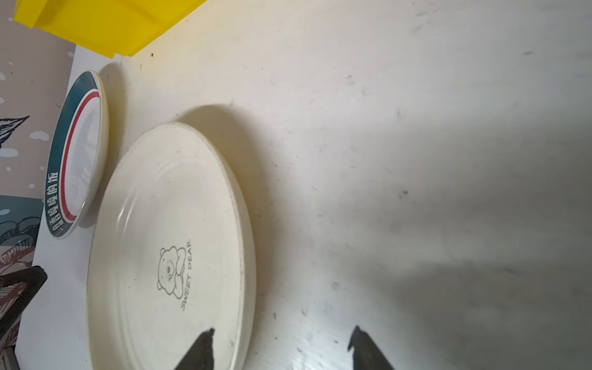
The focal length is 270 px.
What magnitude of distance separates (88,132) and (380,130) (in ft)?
1.269

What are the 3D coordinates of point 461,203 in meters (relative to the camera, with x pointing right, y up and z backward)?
(0.062, -0.007, -0.106)

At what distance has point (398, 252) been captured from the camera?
117mm

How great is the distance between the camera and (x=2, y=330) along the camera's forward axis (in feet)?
0.736

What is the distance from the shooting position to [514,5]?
0.106 meters

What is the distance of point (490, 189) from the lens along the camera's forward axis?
0.335ft

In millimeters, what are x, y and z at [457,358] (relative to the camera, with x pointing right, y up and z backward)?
(58, -58, -100)

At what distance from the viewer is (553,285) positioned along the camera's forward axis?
8.9cm

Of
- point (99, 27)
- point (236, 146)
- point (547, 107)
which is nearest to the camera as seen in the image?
point (547, 107)

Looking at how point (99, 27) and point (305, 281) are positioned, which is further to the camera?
point (99, 27)

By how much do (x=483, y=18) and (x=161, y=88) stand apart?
253mm

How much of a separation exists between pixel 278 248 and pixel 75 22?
285mm

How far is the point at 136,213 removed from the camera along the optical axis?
0.244 meters

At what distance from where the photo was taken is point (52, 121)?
1.692 feet

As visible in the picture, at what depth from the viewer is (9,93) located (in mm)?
466

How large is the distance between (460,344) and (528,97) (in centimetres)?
8.5

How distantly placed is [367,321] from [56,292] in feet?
1.431

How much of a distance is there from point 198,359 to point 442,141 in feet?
0.370

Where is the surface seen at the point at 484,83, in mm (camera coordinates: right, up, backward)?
(71, 36, -107)

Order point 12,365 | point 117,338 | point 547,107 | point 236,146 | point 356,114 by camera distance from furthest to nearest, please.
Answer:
point 12,365 → point 117,338 → point 236,146 → point 356,114 → point 547,107

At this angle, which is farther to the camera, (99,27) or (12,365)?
(12,365)

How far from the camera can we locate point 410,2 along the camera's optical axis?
0.129 m

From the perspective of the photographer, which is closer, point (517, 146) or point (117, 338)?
point (517, 146)
